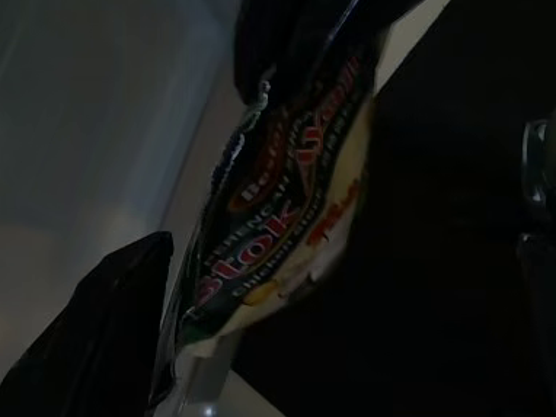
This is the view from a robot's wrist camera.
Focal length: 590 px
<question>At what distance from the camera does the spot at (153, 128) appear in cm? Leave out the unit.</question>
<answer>43.1</answer>
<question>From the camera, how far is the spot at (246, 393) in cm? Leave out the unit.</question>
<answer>74.1</answer>
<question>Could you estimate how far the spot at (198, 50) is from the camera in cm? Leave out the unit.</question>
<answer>44.9</answer>
